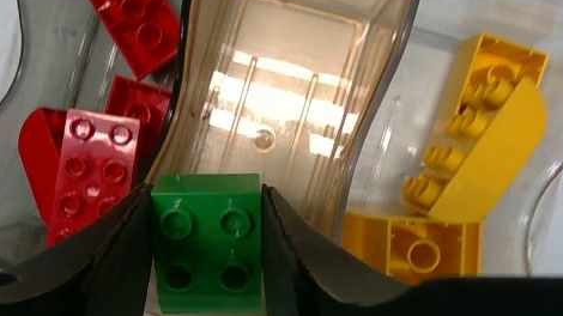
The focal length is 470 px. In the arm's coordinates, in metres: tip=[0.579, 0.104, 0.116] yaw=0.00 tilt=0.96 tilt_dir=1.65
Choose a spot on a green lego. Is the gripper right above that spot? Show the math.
Green lego: pixel (207, 247)
Where the gripper would land: (208, 197)
Offset right in the picture ≈ 0.002 m
Offset up in the picture ≈ -0.013 m
Picture right, in the arm's axes = (cos(yaw), sin(yaw)) = (cos(0.00), sin(0.00)) = (1.000, 0.000)
Picture up, in the arm's axes = (-sin(yaw), cos(yaw)) = (0.000, 1.000)
Move = offset right * picture right + offset up * picture up = 0.002 * (1.000, 0.000) + (-0.013) * (0.000, 1.000) = (0.002, -0.013) m
Goal = tip + move = (0.579, 0.104) + (0.002, -0.013) = (0.581, 0.091) m
Distance to move = sqrt(0.002^2 + (-0.013)^2) = 0.013 m
Lined up (within 0.02 m)? 0.013 < 0.02, so yes
